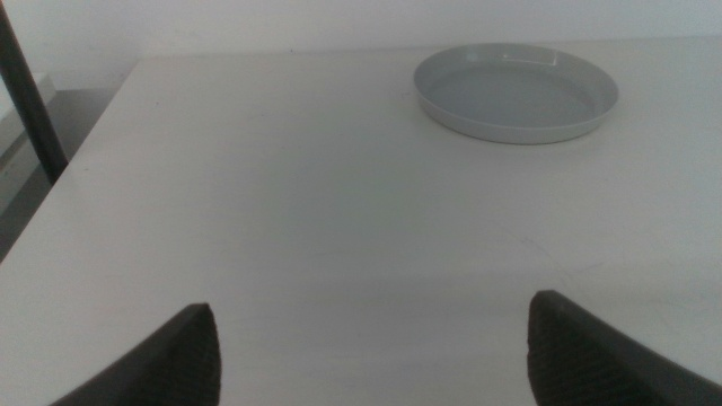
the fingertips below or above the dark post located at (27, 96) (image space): below
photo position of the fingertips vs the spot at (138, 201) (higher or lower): lower
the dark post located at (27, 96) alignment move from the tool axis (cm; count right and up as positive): -24.5, 1.2
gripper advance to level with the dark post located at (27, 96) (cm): 27.4
